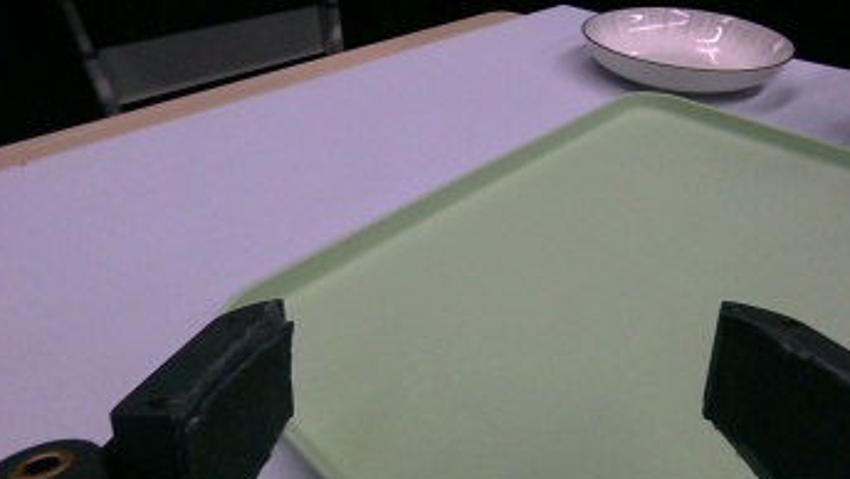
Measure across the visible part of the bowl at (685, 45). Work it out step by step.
Real span ~ 17.5 cm
Edges: (589, 50), (794, 50)
Span in the image = 794 - 589 = 205 px
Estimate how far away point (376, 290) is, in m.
0.26
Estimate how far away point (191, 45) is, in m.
1.43
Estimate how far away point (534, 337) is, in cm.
24.2
